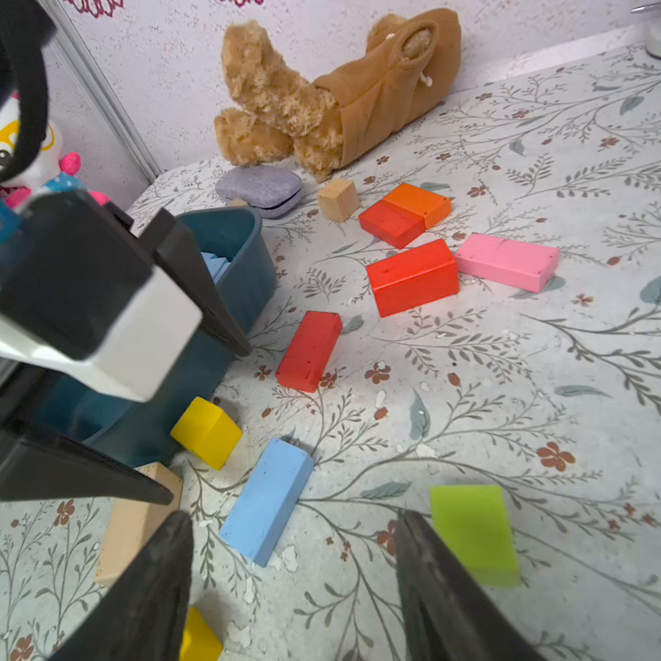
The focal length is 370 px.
<question>How close are the fingertips to the light blue brick @ (260,515), distance-wise (millimeters)?</question>
<answer>Roughly 123 mm.</answer>
<question>L/R offset to the lime green block @ (469,510) from the tips (millimeters)?</question>
<answer>Right by 73 mm.</answer>
<question>What advance is still needed to bring the fingertips level with the yellow cube @ (205,430) (millimeters)?</question>
<answer>Roughly 124 mm.</answer>
<question>TCP to the grey pouch, side/vertical/depth components (millimeters)?</question>
<answer>Left by 35 mm; up by 28 mm; forward by 391 mm.</answer>
<question>What's the forward offset of the lime green block @ (469,510) from the fingertips along the tool axis (millimeters)?</question>
<answer>Roughly 45 mm.</answer>
<question>how much to nudge the hand left or right for the yellow cube @ (205,430)
Measure in millimeters.</question>
<answer>Left by 60 mm.</answer>
